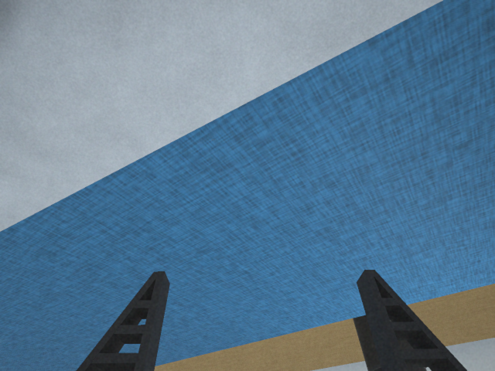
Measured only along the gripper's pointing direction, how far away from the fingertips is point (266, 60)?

Point (266, 60) is 0.059 metres ahead.

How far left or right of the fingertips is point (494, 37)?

Should be 0.093 metres to the right.

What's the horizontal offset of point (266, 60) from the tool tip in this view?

Just about 0.001 metres to the right.

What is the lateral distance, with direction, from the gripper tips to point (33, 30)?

I'd say 0.087 metres to the left.

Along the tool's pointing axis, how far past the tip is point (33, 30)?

0.058 metres in the pointing direction.

